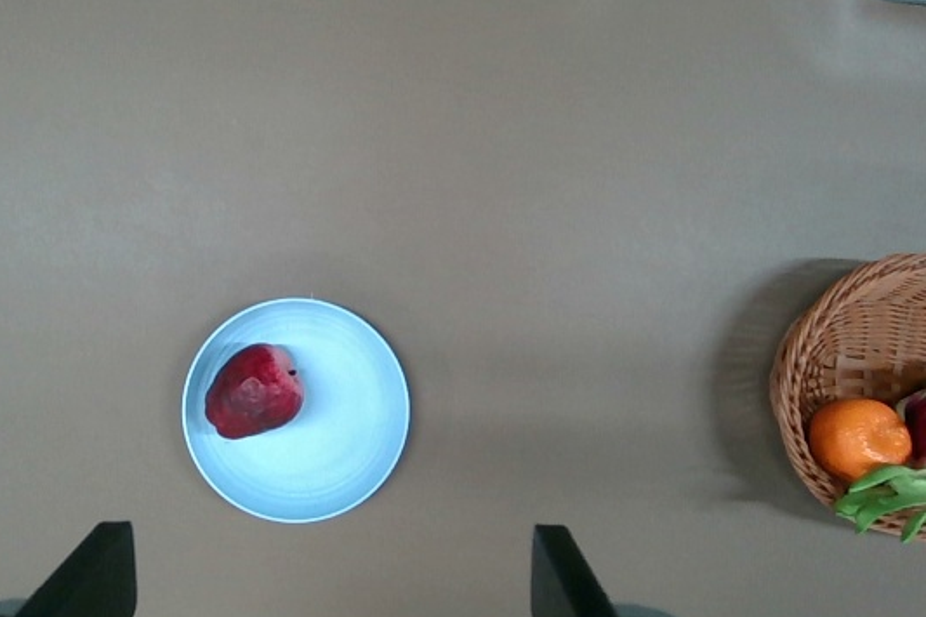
Q1. Name the smaller of the two real objects: the dark red apple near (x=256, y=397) or the blue plate near (x=306, y=471).
[A] the dark red apple
[B] the blue plate
A1. A

Q2. In the picture, would the orange fruit near (x=859, y=433) be moved right or left to get to the dark red apple?
[A] left
[B] right
A2. A

Q3. which direction does the blue plate near (x=306, y=471) need to be dragged to reach the orange fruit near (x=859, y=433), right or left?
[A] right
[B] left
A3. A

